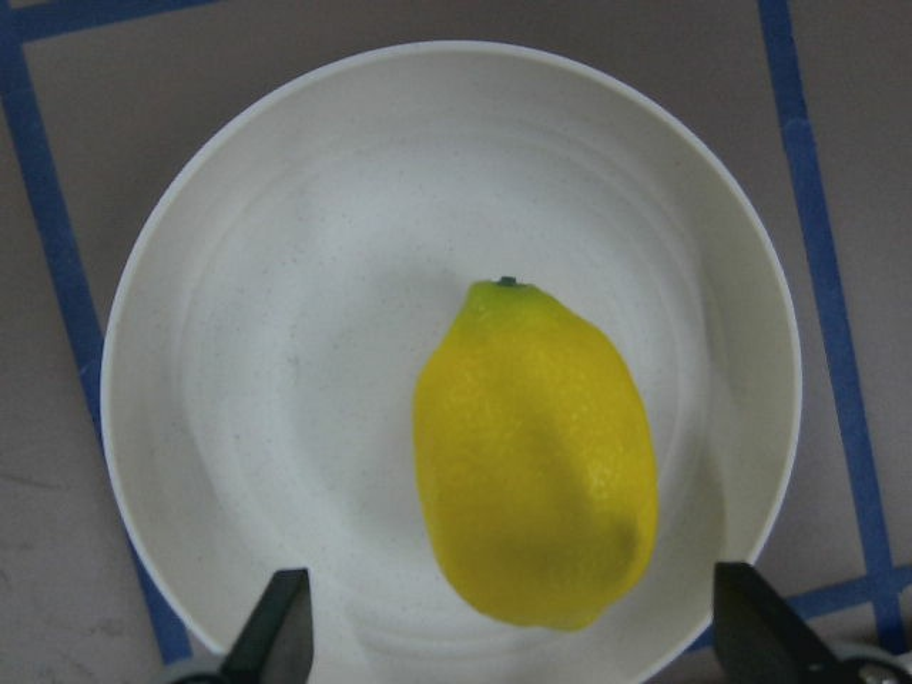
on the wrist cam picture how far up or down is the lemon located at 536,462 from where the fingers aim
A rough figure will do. Just 3cm up.
